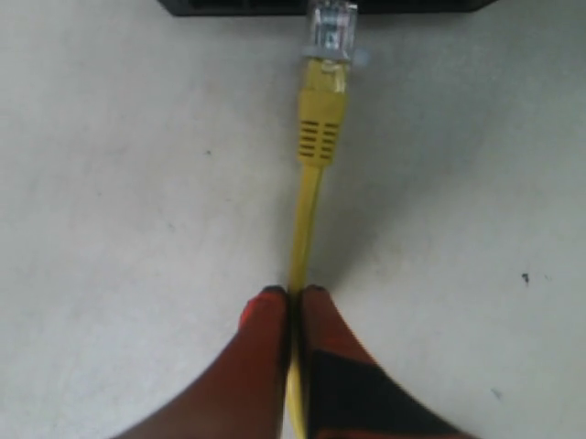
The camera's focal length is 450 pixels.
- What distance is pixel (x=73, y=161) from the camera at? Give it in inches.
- around 5.0 in
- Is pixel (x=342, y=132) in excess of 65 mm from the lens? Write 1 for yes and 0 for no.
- 1
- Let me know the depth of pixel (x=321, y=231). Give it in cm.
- around 13.3 cm
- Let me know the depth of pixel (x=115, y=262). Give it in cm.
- around 13.2 cm
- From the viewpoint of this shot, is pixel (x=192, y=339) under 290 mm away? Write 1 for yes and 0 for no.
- 1
